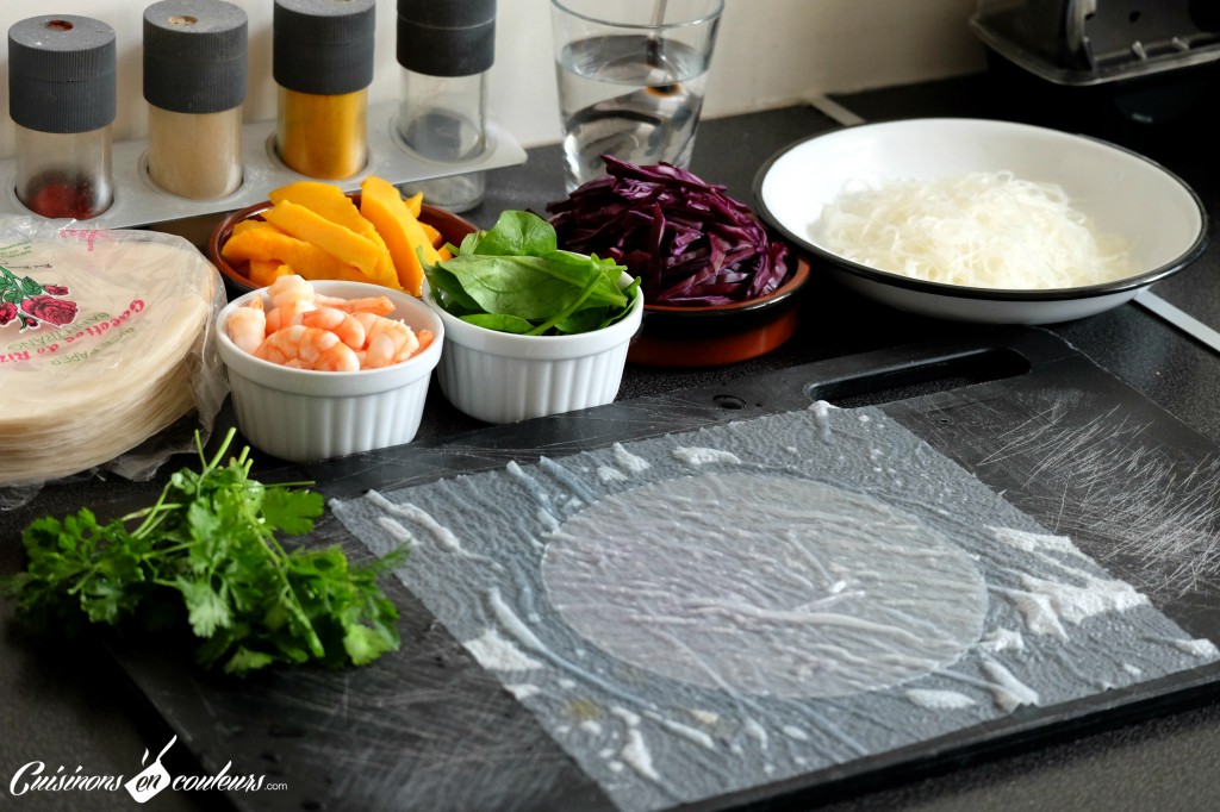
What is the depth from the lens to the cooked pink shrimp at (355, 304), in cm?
123.0
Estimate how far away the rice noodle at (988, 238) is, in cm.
137.6
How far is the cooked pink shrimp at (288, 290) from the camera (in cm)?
121.9
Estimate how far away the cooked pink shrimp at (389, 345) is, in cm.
120.3
